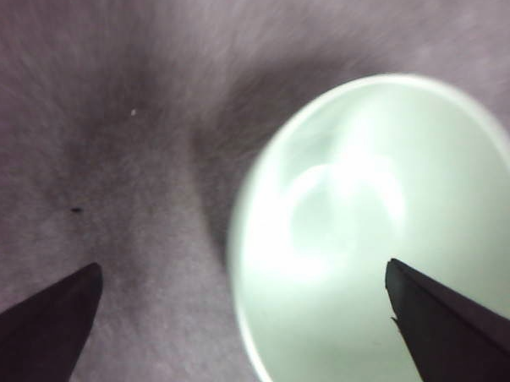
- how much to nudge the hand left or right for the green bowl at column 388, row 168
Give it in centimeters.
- 7.2 centimeters right
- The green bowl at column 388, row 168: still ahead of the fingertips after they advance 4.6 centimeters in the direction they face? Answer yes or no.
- yes
